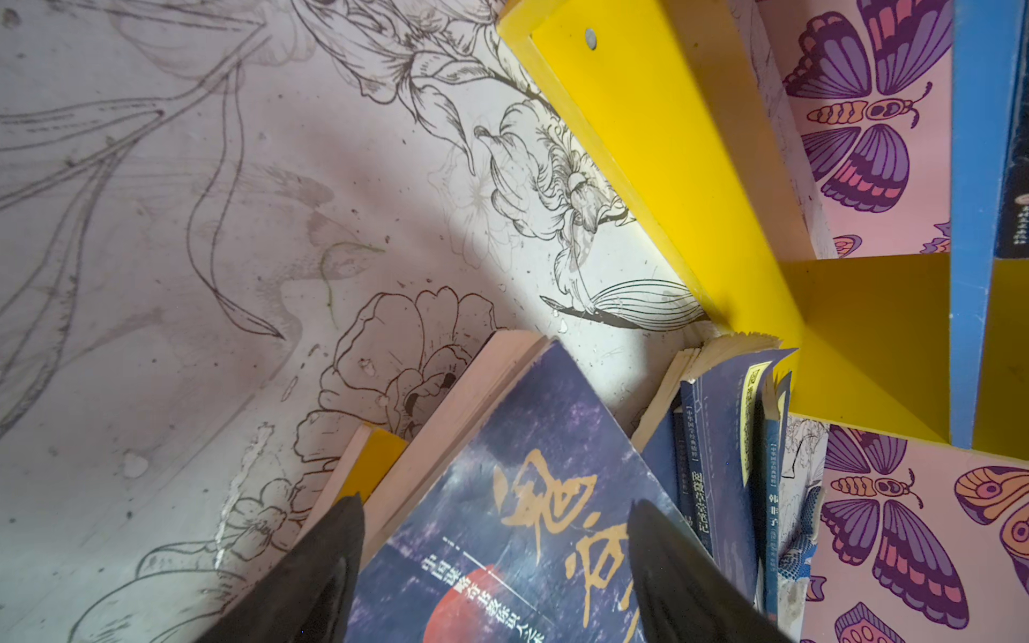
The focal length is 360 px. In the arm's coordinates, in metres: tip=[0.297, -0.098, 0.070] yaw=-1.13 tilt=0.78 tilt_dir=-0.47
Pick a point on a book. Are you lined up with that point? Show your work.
Book: at (498, 547)
Spot straight below the gripper: (450, 492)
Gap right in the picture ≈ 0.020 m
Gap up in the picture ≈ -0.024 m
Picture right, in the arm's axes = (cos(yaw), sin(yaw)) = (cos(-1.13), sin(-1.13)) = (0.427, -0.904)
Picture up, in the arm's axes = (-sin(yaw), cos(yaw)) = (0.904, 0.427)
Move = gap right * picture right + gap up * picture up = 0.020 * (0.427, -0.904) + (-0.024) * (0.904, 0.427) = (-0.013, -0.028) m
Goal = tip + move = (0.297, -0.098) + (-0.013, -0.028) = (0.284, -0.126) m
Distance to move = sqrt((-0.013)^2 + (-0.028)^2) = 0.031 m
Lined up (within 0.02 m)? 0.031 >= 0.02, so no
